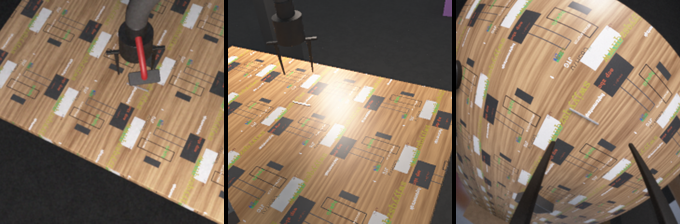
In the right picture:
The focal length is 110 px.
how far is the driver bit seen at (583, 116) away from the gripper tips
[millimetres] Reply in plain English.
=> The distance from the fingertips to the driver bit seen at (583, 116) is 100 mm.
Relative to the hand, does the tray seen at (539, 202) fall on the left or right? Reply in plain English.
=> To reach the tray seen at (539, 202), the hand has to go left.
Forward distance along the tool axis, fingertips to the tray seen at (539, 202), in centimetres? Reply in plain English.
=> Moving straight along its axis, the tool tip reaches the level of the tray seen at (539, 202) after 6.3 cm.
